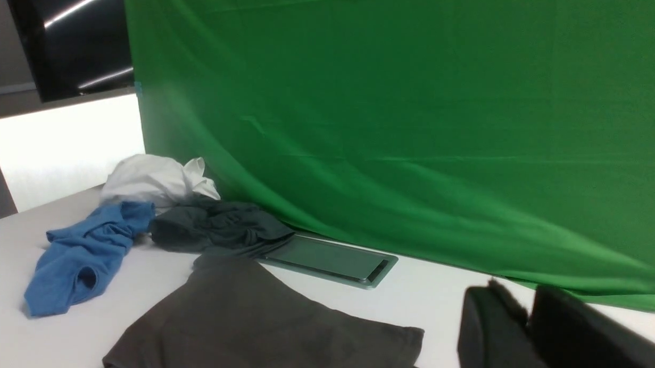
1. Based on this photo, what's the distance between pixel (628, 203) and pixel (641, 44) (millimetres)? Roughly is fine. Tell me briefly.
Somewhere around 209 mm.
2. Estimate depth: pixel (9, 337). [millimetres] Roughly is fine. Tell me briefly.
About 662 mm.
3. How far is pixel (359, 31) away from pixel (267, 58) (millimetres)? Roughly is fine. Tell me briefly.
They're about 188 mm apart.
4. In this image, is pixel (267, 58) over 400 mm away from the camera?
Yes
